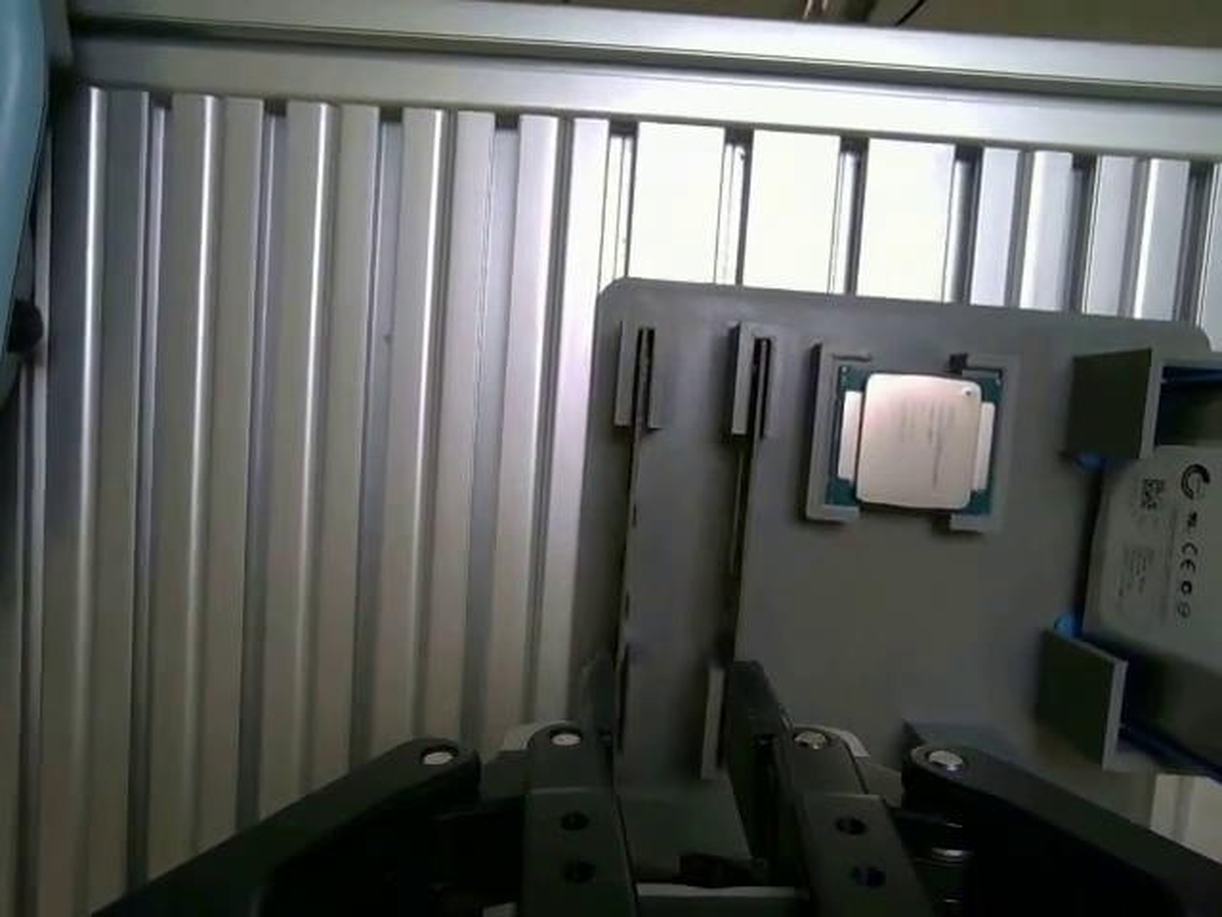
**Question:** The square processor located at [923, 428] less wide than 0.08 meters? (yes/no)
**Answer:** yes

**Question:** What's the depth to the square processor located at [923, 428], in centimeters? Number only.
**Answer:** 24.0

